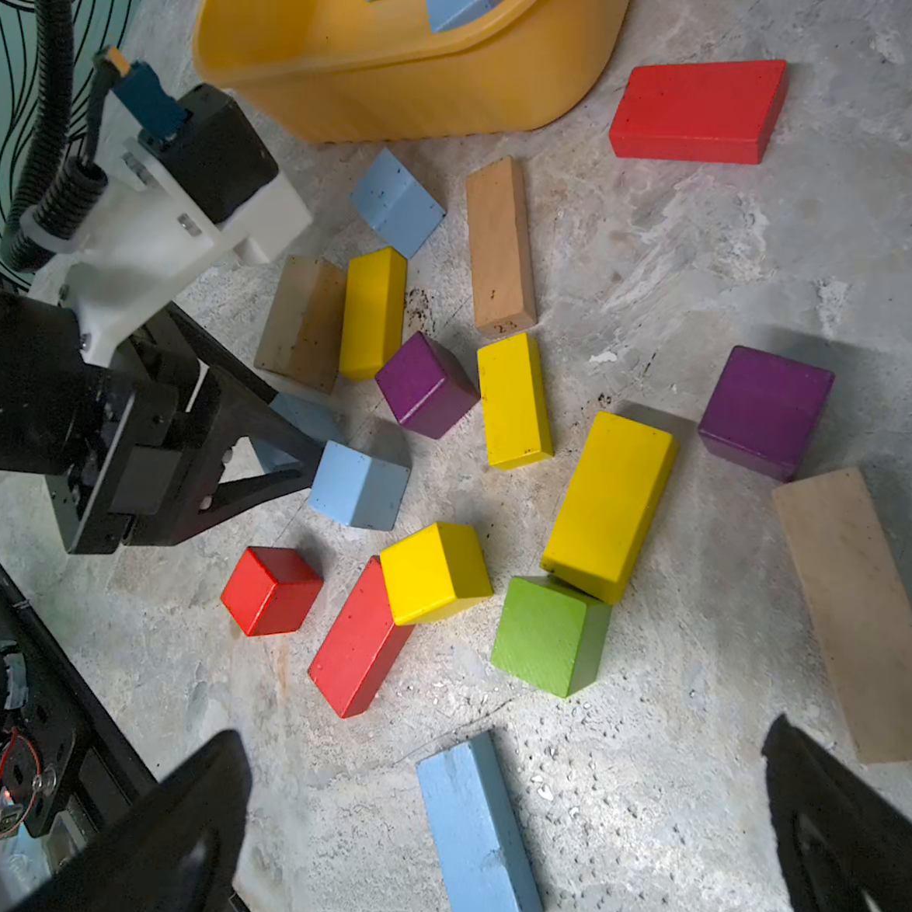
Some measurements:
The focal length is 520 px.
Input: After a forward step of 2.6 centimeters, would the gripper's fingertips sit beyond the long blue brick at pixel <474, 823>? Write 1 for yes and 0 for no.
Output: 0
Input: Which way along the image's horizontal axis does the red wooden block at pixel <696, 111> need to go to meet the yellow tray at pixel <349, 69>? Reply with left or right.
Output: left
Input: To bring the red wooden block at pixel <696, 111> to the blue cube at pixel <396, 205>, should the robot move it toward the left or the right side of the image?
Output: left
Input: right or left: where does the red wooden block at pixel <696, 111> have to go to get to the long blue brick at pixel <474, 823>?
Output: left
